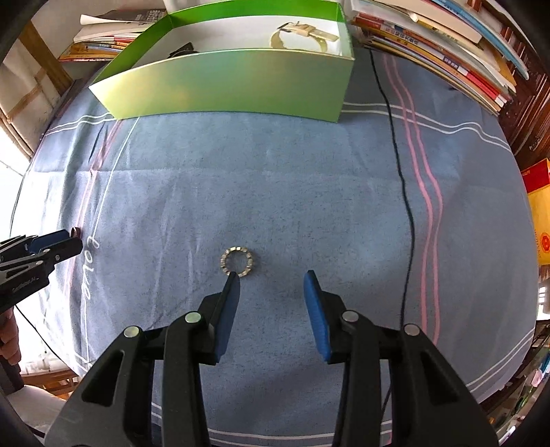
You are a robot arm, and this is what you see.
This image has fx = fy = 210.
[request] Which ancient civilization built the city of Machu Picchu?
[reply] The Inca
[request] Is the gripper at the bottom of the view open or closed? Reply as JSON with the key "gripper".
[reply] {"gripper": "open"}
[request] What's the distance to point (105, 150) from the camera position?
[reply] ~0.191 m.
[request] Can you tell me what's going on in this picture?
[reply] A robot gripper is held over a table covered with a blue-grey striped cloth, where a small beaded ring lies near an open container, with stacks of books or papers at the far corners.
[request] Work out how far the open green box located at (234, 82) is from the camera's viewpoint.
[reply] ~0.147 m.
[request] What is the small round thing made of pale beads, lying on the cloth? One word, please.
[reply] Ring
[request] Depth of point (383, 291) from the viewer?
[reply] ~0.134 m.
